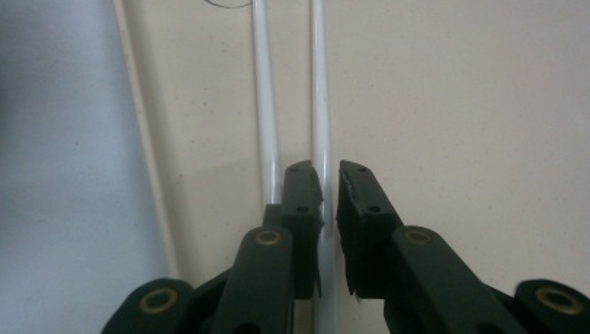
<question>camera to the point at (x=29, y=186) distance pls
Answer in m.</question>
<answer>0.094 m.</answer>
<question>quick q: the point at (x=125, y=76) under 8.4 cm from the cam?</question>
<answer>No.</answer>
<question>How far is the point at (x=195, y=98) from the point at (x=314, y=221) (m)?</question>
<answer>0.068 m.</answer>
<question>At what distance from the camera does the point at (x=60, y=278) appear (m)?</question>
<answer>0.089 m.</answer>
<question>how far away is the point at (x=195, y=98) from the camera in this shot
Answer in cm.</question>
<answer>11.5 cm.</answer>
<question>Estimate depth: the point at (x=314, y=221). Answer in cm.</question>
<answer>7.6 cm.</answer>
